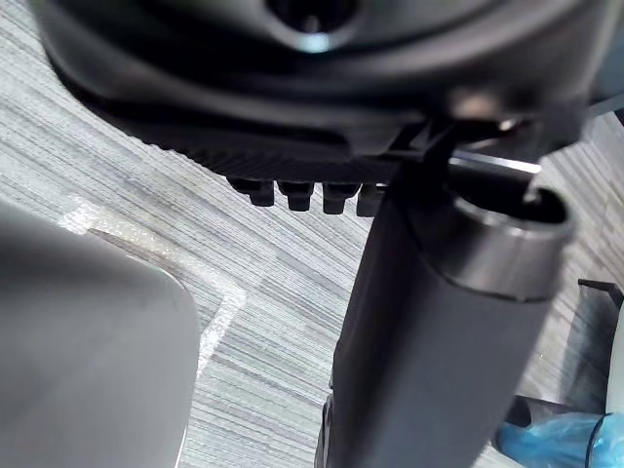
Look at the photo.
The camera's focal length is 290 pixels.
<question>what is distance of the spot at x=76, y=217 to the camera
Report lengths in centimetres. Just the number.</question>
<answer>44.3</answer>
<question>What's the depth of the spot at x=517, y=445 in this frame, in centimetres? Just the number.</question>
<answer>74.4</answer>
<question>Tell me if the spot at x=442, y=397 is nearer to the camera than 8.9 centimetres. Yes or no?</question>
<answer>yes</answer>
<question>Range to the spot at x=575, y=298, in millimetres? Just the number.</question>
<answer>1011</answer>
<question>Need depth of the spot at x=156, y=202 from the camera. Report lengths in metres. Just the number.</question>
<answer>0.490</answer>
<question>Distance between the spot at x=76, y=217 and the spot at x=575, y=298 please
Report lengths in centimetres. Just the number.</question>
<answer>140.2</answer>
